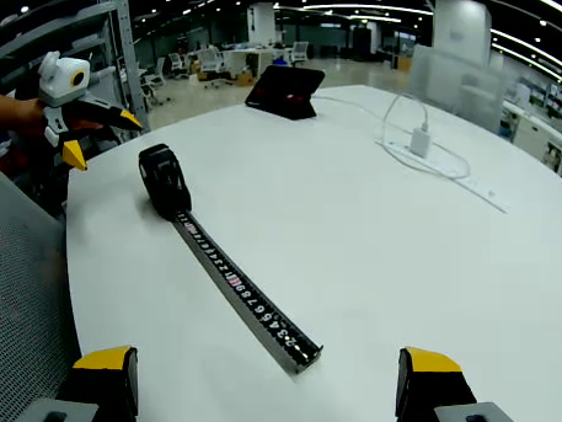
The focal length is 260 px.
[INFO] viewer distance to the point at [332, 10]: 4.79 metres
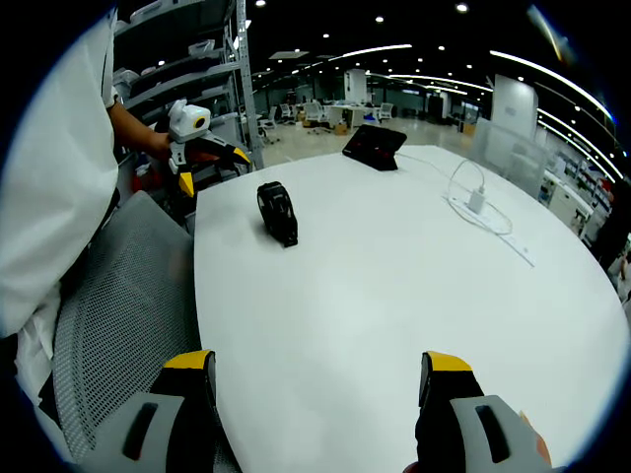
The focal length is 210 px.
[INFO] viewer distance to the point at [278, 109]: 4.14 metres
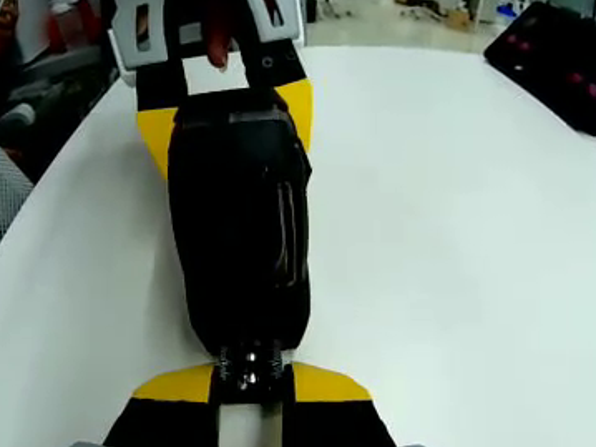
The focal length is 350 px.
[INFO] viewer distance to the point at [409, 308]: 0.15 metres
